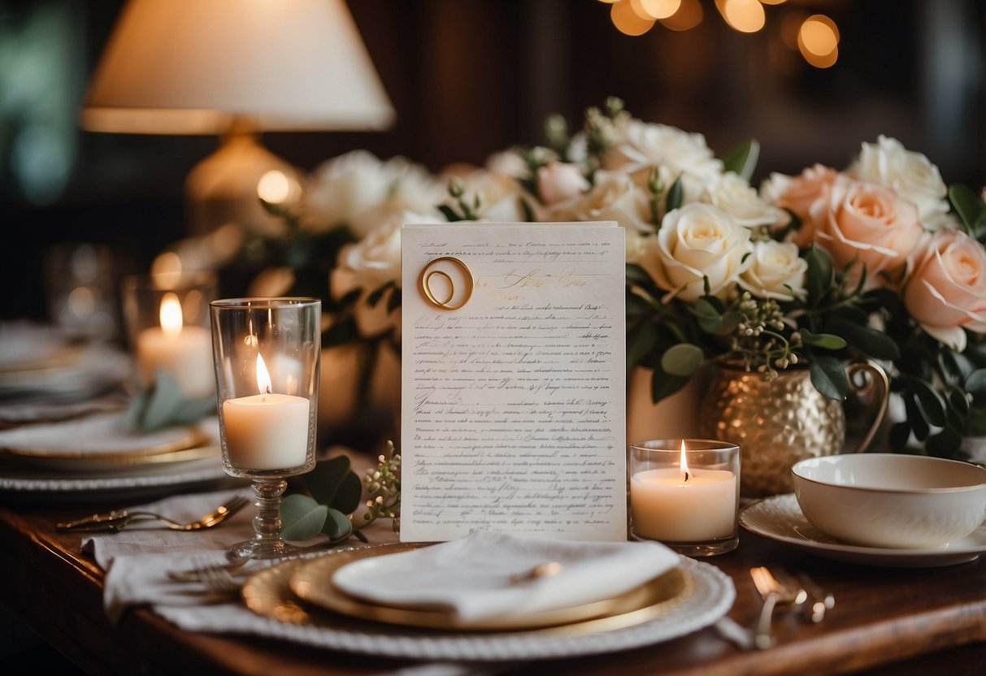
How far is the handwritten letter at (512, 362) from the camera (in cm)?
87.4
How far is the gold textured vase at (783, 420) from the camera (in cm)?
97.8
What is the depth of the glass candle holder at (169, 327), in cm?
158.1
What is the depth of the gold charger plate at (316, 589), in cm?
66.6
